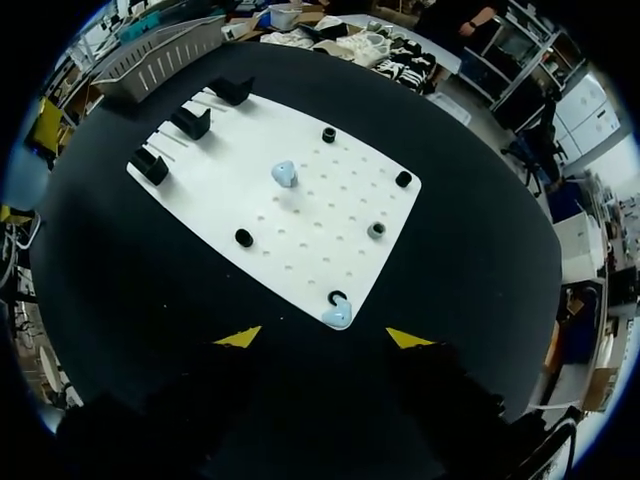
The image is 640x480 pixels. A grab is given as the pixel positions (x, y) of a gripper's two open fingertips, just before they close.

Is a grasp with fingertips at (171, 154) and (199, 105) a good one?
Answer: Yes

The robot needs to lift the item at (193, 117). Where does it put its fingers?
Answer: [[167, 130], [225, 128]]

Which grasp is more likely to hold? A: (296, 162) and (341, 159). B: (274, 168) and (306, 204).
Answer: B

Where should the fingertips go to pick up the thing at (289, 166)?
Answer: [[260, 190], [309, 184]]

